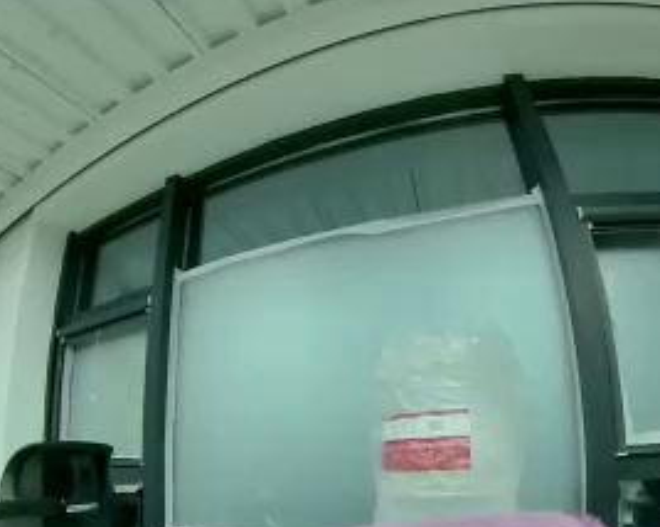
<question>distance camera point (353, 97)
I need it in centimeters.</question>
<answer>Relative to the camera, point (353, 97) sits at a depth of 170.9 cm.</answer>
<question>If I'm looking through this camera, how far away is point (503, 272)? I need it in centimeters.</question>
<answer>From the lens, point (503, 272) is about 128.3 cm away.</answer>
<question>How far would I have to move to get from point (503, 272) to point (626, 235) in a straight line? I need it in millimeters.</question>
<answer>The vector from point (503, 272) to point (626, 235) has a length of 467 mm.</answer>
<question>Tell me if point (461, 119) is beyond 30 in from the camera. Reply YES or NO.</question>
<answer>YES</answer>
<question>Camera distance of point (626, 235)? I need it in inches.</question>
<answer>Measured from the camera, point (626, 235) is 46.9 in away.</answer>
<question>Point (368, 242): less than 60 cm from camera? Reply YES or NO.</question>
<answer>NO</answer>
